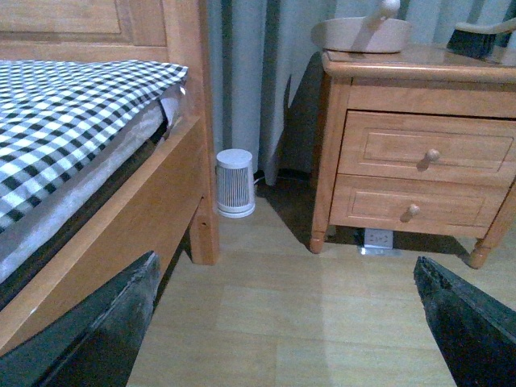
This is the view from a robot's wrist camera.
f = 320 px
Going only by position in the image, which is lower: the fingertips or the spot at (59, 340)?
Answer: the spot at (59, 340)
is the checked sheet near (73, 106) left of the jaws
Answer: yes
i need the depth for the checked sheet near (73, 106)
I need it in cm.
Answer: 31.3 cm
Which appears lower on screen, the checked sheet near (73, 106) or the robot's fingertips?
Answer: the robot's fingertips
